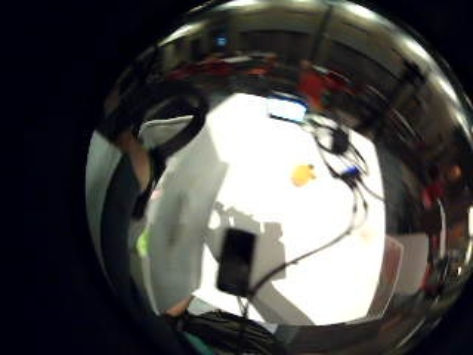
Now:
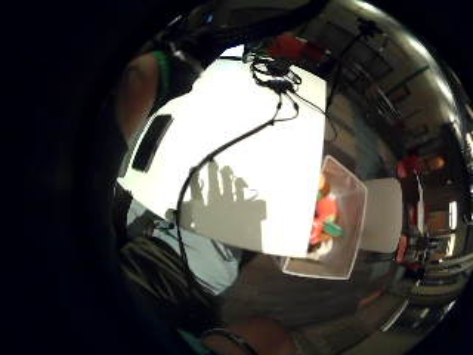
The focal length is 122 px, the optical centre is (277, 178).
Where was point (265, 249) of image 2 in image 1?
[344, 321]
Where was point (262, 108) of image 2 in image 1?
[345, 219]
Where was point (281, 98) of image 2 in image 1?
[355, 197]
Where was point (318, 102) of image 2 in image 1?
[378, 185]
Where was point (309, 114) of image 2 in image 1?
[374, 207]
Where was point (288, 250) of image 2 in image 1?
[356, 317]
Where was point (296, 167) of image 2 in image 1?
[367, 269]
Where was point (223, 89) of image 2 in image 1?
[302, 192]
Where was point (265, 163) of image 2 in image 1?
[350, 275]
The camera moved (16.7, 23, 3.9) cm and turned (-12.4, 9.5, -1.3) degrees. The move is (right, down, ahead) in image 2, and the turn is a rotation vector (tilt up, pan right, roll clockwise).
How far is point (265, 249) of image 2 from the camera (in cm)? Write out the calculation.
In image 1: (344, 321)
Lens distortion: too large to triangulate
Estimated depth ~ 19.7 cm
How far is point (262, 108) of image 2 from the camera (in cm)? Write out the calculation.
In image 1: (345, 219)
Lens distortion: too large to triangulate
Estimated depth ~ 28.2 cm
